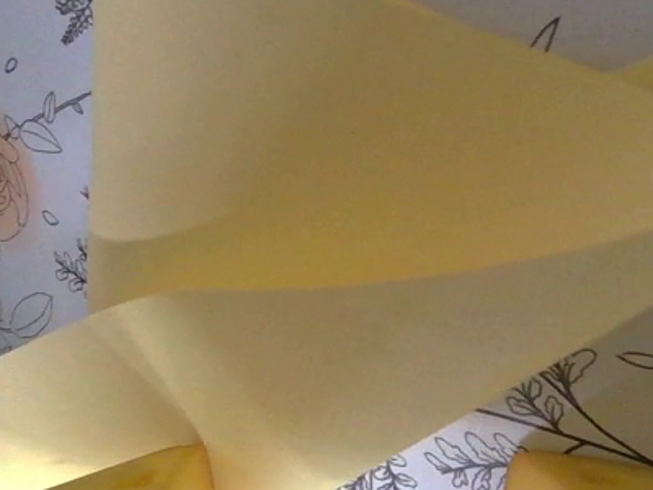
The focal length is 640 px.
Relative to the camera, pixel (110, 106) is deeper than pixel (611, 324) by 2.9 centimeters.
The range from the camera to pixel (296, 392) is 9.4 centimeters.
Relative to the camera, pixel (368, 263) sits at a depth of 8.3 centimeters.
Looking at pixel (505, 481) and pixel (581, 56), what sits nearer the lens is pixel (581, 56).
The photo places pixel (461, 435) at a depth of 9.3 centimeters.
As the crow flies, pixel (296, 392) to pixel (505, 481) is 3.3 centimeters.
